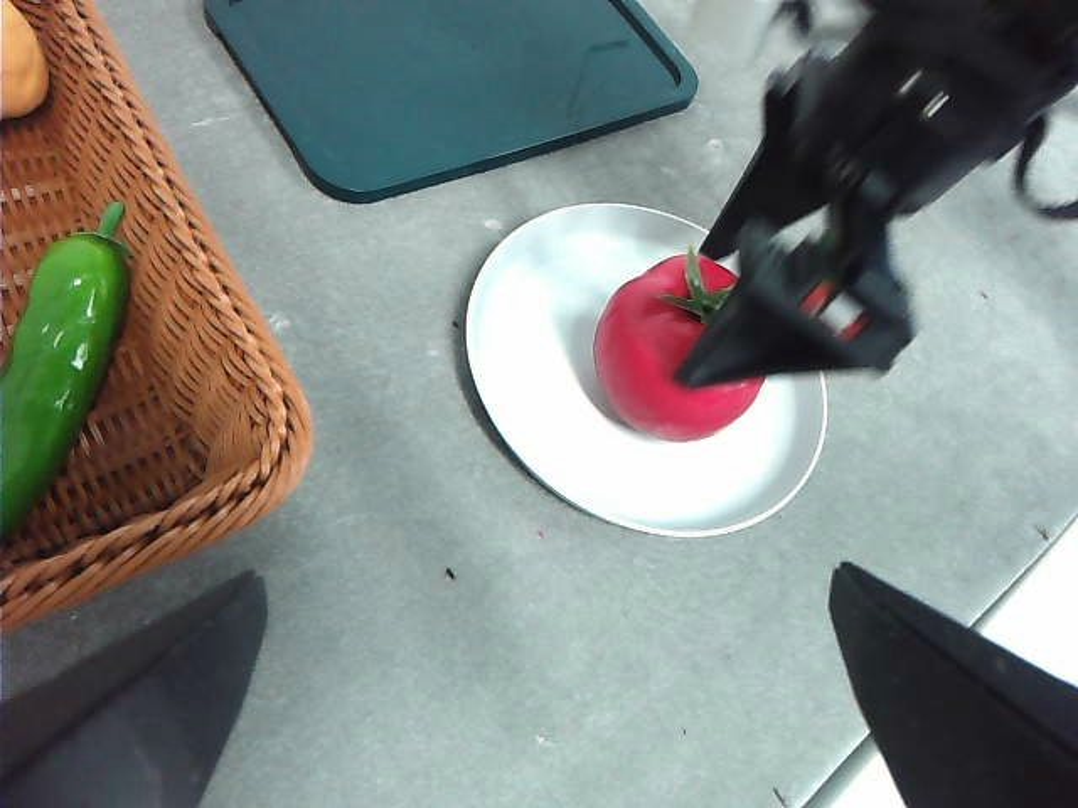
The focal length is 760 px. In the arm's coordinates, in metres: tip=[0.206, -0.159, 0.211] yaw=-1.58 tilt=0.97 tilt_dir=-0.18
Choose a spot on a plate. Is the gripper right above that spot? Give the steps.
Plate: pixel (539, 406)
Where the gripper would land: (430, 774)
Gap right in the picture ~ 0.037 m
Gap up in the picture ~ 0.155 m
Picture right, in the arm's axes = (cos(yaw), sin(yaw)) = (cos(-1.58), sin(-1.58)) = (-0.009, -1.000)
Picture up, in the arm's axes = (-sin(yaw), cos(yaw)) = (1.000, -0.009)
Move = gap right * picture right + gap up * picture up = 0.037 * (-0.009, -1.000) + 0.155 * (1.000, -0.009) = (0.155, -0.038) m
Target = tip + move = (0.206, -0.159) + (0.155, -0.038) = (0.361, -0.197) m
Distance to move = sqrt(0.155**2 + (-0.038)**2) = 0.160 m
Lined up (within 0.02 m)? 0.160 >= 0.02, so no
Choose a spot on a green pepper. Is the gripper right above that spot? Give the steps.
Green pepper: pixel (59, 361)
Where the gripper would land: (430, 774)
Gap right in the picture ~ -0.146 m
Gap up in the picture ~ 0.122 m
Picture right, in the arm's axes = (cos(yaw), sin(yaw)) = (cos(-1.58), sin(-1.58)) = (-0.009, -1.000)
Picture up, in the arm's axes = (-sin(yaw), cos(yaw)) = (1.000, -0.009)
Move = gap right * picture right + gap up * picture up = -0.146 * (-0.009, -1.000) + 0.122 * (1.000, -0.009) = (0.123, 0.145) m
Target = tip + move = (0.206, -0.159) + (0.123, 0.145) = (0.329, -0.014) m
Distance to move = sqrt(0.123**2 + 0.145**2) = 0.190 m
Lined up (within 0.02 m)? 0.190 >= 0.02, so no
